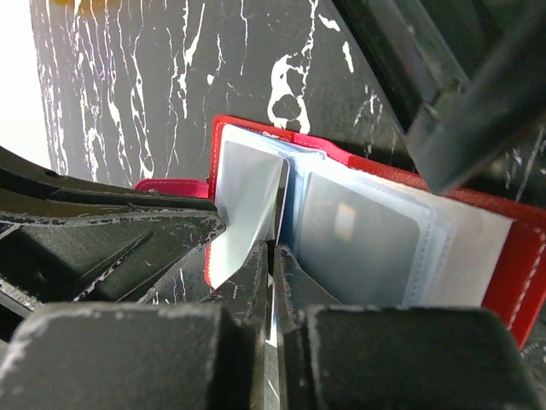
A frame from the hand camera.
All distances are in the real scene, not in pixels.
est. distance the point at (145, 361) to the point at (268, 219) ... 12.0 cm
point-to-point distance the point at (137, 211)–the point at (490, 319) ... 14.5 cm
closer to viewer the point at (268, 219) vs the point at (490, 319) ... the point at (490, 319)
the point at (140, 223) camera range ... 15.2 cm
range the point at (505, 166) to the point at (241, 295) ... 8.0 cm
closer: the point at (137, 211) or the point at (505, 166) ... the point at (505, 166)
